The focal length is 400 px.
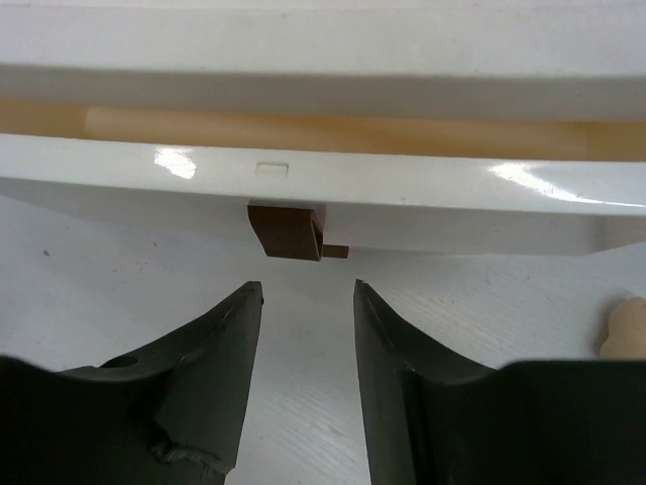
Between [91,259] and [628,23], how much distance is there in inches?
15.26

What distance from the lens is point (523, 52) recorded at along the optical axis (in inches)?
3.31

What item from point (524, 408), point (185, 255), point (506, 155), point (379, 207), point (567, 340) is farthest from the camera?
point (185, 255)

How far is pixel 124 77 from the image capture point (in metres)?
0.10

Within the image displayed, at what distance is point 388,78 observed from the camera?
0.09m

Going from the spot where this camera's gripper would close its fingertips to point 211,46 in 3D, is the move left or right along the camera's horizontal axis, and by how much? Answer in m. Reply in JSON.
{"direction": "left", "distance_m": 0.020}

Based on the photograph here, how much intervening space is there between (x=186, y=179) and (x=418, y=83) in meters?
0.06

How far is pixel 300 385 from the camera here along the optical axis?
0.32 meters

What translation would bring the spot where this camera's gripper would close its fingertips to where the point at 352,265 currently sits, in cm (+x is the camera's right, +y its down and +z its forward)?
(3.1, -0.3, 17.7)

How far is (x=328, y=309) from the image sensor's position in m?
0.32

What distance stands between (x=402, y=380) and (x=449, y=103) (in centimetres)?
6.6

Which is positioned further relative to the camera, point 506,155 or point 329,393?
point 329,393

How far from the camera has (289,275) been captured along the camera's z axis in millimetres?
331

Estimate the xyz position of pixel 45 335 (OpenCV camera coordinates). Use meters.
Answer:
(-0.245, 0.077, 0.345)

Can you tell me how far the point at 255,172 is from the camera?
3.78 inches

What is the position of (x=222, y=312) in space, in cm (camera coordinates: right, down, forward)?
(-2.8, 1.8, 11.1)

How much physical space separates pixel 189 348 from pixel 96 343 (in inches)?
12.25

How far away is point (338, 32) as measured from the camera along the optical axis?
0.293 ft

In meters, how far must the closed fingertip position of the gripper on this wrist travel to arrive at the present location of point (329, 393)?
0.19

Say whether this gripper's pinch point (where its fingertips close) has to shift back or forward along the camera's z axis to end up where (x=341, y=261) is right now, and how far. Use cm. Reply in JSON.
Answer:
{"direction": "forward", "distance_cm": 17.9}

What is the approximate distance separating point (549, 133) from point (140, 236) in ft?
1.06

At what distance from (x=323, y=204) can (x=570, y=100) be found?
0.203 feet

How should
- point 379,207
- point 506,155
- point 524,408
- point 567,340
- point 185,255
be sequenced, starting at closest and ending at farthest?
point 524,408 → point 379,207 → point 506,155 → point 567,340 → point 185,255

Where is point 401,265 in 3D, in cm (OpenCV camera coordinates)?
(6.3, 1.4, 32.2)

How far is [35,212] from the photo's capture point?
0.36m

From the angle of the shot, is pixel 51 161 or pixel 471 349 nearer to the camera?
pixel 51 161

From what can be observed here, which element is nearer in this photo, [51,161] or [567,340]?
[51,161]
